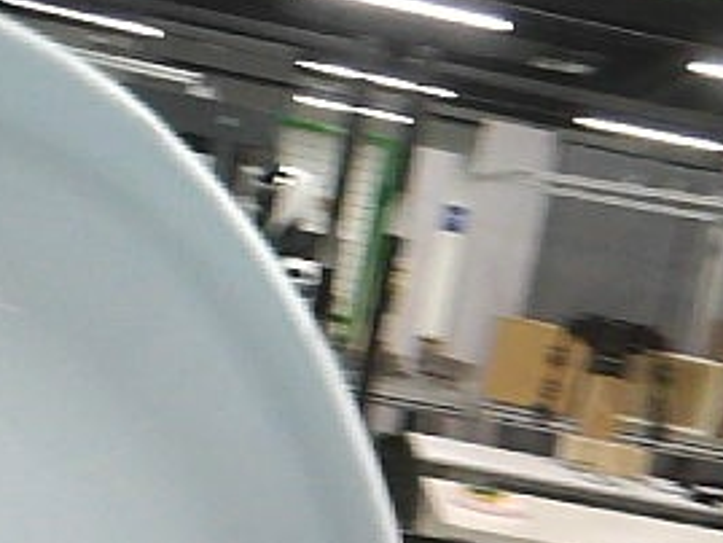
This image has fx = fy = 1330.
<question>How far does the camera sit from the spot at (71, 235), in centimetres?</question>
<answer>Approx. 16.6 centimetres.</answer>
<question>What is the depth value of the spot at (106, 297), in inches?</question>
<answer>Approx. 6.5 inches.</answer>
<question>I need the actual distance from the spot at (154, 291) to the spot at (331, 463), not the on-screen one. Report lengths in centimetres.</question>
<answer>Approx. 3.6 centimetres.</answer>
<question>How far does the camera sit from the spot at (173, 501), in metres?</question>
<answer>Approx. 0.157 metres.</answer>
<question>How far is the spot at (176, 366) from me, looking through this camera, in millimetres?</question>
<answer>Approx. 158 millimetres.</answer>
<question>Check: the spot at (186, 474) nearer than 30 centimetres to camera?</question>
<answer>Yes.</answer>
